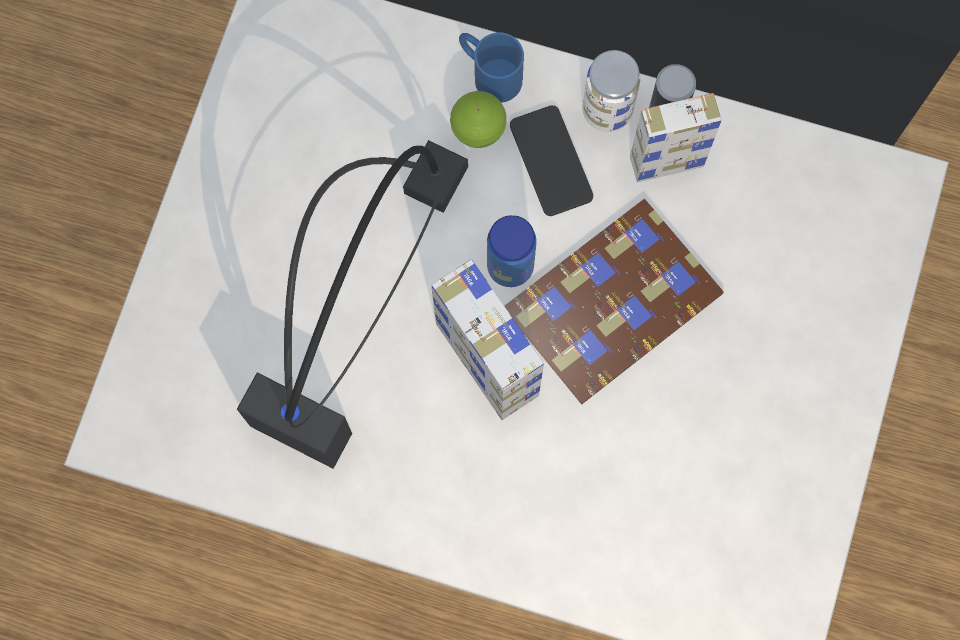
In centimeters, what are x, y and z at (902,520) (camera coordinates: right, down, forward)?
(72.6, 34.4, 288.0)

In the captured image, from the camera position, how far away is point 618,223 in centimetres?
230.1

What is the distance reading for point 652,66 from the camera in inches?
118.46

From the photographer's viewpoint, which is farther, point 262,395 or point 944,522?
point 944,522

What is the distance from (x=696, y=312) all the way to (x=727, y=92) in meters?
0.86

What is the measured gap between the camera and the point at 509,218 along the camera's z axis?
217.1 centimetres

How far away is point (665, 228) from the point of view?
7.542ft

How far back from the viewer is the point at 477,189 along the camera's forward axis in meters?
2.33

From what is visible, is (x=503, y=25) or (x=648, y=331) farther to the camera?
(x=503, y=25)

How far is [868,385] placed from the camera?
7.408ft

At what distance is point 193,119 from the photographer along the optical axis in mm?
2352

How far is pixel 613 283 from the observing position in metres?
2.28

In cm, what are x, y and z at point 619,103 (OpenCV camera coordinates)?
(18.6, -28.9, 223.4)

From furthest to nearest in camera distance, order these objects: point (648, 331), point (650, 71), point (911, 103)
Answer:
point (650, 71), point (911, 103), point (648, 331)

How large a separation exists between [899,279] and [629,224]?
1.235ft

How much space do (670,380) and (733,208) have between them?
260 mm

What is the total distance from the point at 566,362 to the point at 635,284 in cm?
14.4
